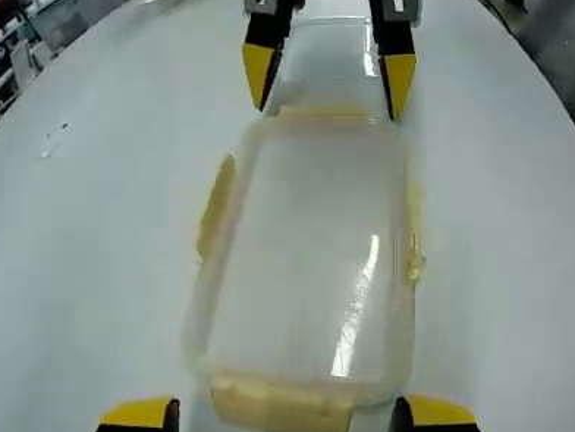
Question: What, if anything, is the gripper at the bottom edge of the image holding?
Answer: The gripper at the bottom edge does not appear to be holding anything.

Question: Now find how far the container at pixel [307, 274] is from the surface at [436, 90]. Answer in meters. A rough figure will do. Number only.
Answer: 0.19

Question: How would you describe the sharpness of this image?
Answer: The image is somewhat soft and blurry, with little fine detail.

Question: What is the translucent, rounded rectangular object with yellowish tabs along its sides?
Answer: A plastic container lid with clips

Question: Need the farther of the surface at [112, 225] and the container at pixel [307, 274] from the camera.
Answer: surface at [112, 225]

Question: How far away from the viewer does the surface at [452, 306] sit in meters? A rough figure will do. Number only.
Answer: 0.13

